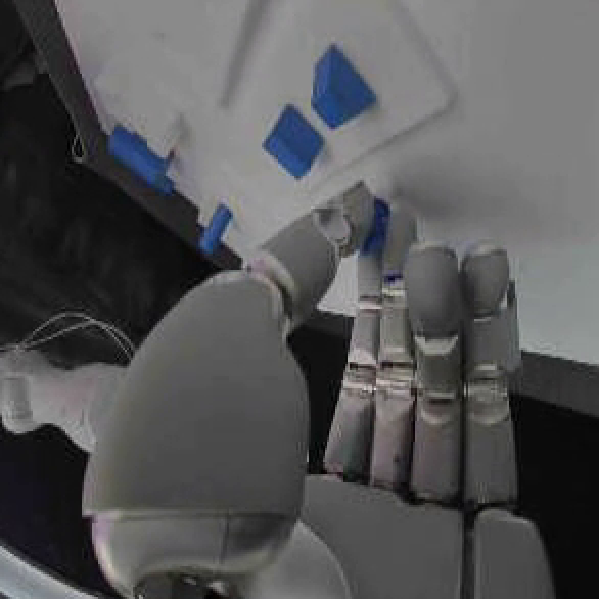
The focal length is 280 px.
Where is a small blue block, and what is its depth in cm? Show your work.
Pixel: (295, 144)
Opposite edges: (276, 124), (312, 161)
Size in the image = sqrt((312 - 276)**2 + (161 - 124)**2) = 52 px
Actual size ~ 2.0 cm
Depth = focal length * actual size / size in the image = 280 * 2.0 / 52 = 10.8 cm
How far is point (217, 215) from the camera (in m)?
0.231
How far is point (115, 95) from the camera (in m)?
0.150
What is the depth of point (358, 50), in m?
0.074
